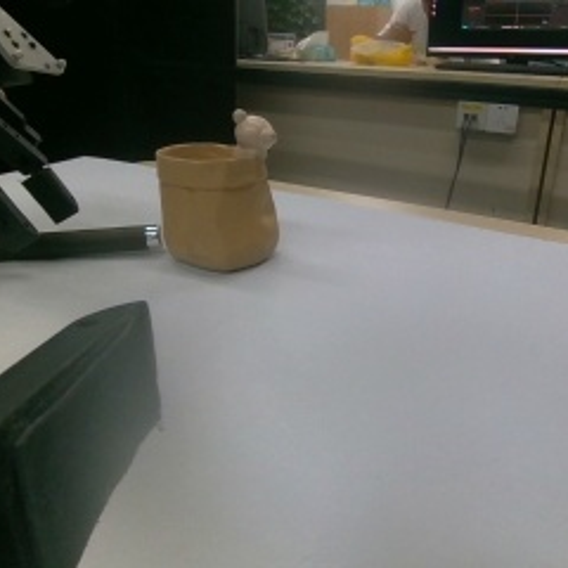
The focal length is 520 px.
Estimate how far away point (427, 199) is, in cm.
162.0
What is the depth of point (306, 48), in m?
1.869
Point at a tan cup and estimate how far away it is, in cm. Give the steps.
Location: (218, 209)
Edge pixels: (163, 212), (269, 201)
Span in the image = √((269 − 163)² + (212 − 201)²) = 107 px
Actual span ≈ 7.4 cm
Depth = focal length × actual span / span in the image = 520 × 7.4 / 107 = 36.0 cm
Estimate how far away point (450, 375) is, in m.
0.259
